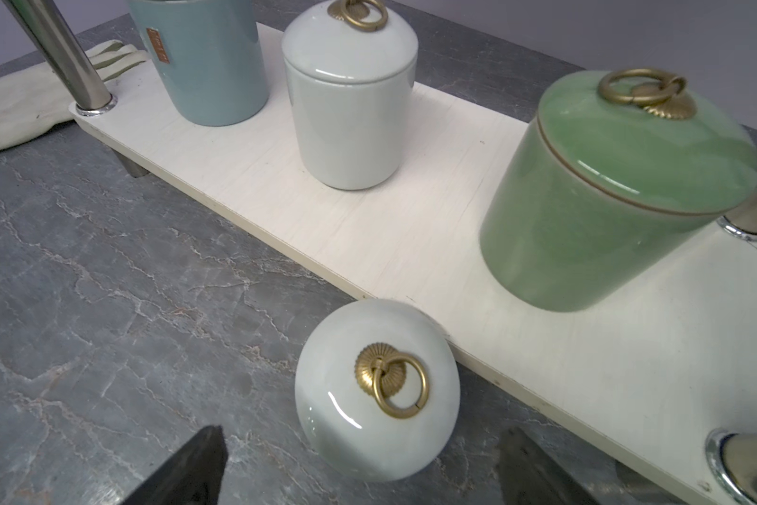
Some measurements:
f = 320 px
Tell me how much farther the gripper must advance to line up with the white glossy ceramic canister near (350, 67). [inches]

The white glossy ceramic canister near (350, 67): 4.7 inches.

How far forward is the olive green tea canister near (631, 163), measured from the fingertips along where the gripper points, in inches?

It's 2.2 inches.

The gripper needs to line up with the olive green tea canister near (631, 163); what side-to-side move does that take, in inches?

I'd say 3.8 inches to the right.

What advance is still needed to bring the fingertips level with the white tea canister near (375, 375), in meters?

About 0.035 meters along the axis.

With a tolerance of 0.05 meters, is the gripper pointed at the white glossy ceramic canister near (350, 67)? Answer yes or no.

no

